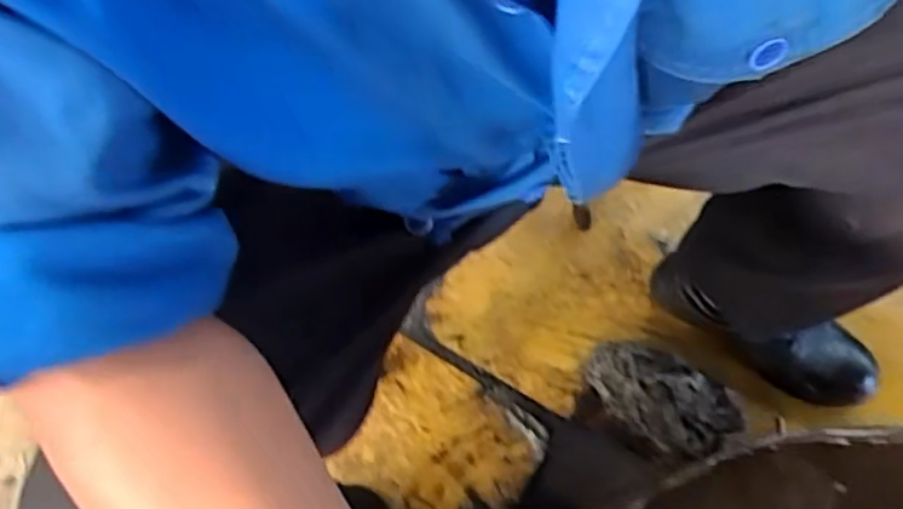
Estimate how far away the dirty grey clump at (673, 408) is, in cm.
86.5
